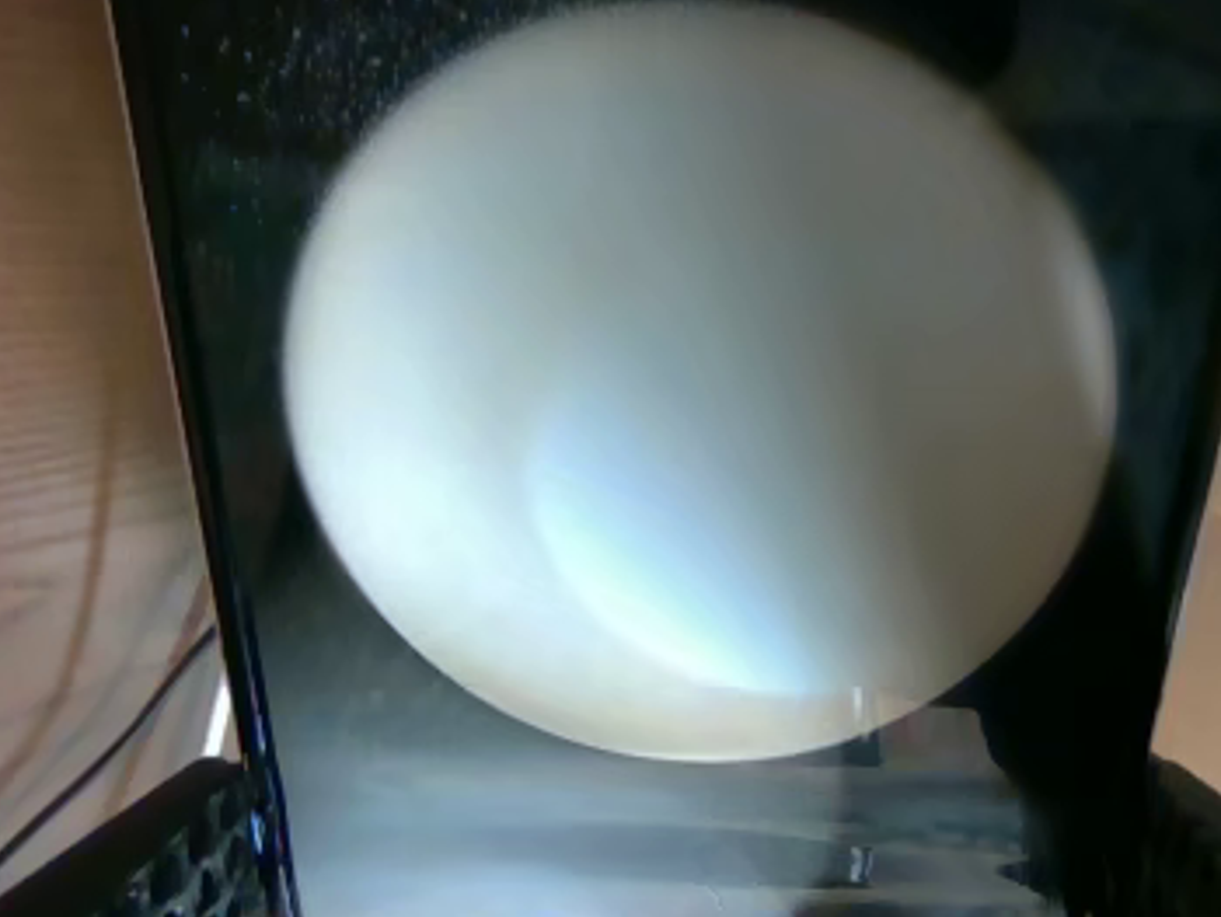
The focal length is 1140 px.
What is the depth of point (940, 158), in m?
0.070
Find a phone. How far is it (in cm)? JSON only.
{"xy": [849, 894], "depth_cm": 9.4}
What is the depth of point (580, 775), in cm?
9.0
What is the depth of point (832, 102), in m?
0.068
